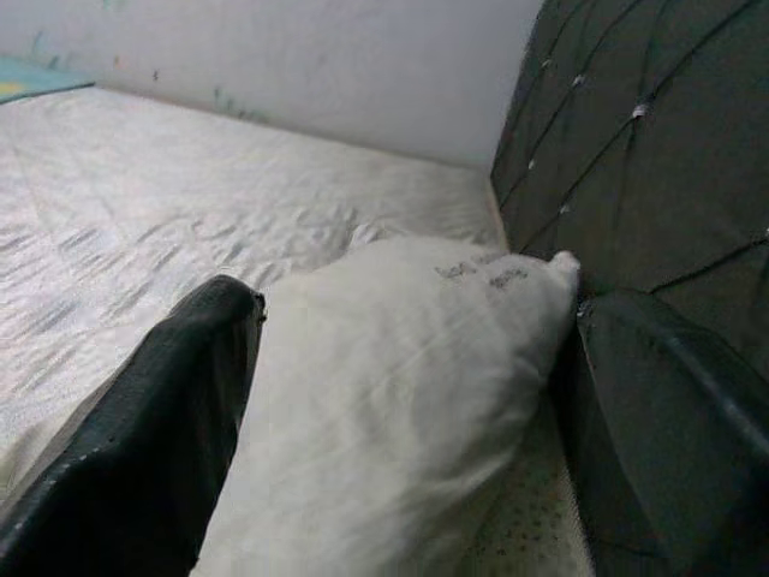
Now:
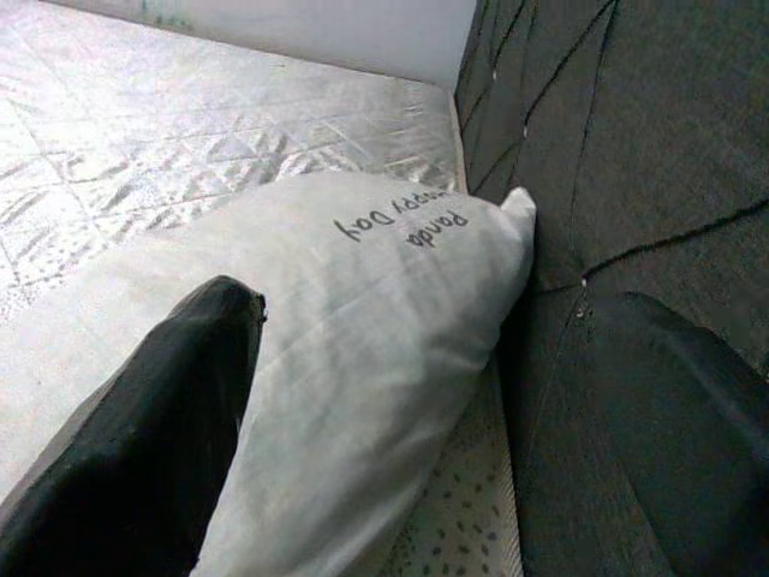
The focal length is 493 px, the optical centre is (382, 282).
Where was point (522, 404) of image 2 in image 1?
[574, 414]
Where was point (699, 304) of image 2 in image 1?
[705, 316]
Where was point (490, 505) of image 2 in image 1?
[554, 494]
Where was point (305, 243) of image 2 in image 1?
[420, 281]
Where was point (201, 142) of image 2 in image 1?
[290, 211]
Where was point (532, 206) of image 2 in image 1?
[577, 264]
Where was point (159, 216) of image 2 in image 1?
[266, 269]
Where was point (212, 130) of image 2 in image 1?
[297, 202]
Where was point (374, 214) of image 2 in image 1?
[462, 265]
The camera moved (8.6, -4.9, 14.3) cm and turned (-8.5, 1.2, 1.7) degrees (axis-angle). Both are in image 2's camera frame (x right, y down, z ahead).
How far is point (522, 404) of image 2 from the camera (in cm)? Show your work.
Same point in image 1: (574, 414)
Lens distortion: small
With the camera's turn undone = (574, 414) rotated by (8.5, -1.2, -1.7) degrees = (560, 332)
Parallax in y = 332 - 404 = -72 px
Pixels from centre = 332 - 282 = 50 px
Depth = (focal length * move down - pixels from centre * move ahead) / parallax = (493 * (-4.9) - 50 * 14.3) / (-72) = (-2415.7 - 715) / (-72) = -3130.7 / (-72) = 43.5 cm
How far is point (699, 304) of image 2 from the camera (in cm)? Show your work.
Same point in image 1: (705, 316)
Lens distortion: small
With the camera's turn undone = (705, 316) rotated by (8.5, -1.2, -1.7) degrees = (691, 233)
Parallax in y = 233 - 304 = -71 px
Pixels from centre = 233 - 282 = -49 px
Depth = (focal length * move down - pixels from centre * move ahead) / parallax = (493 * (-4.9) - (-49) * 14.3) / (-71) = (-2415.7 - (-700.7)) / (-71) = -1715 / (-71) = 24.2 cm
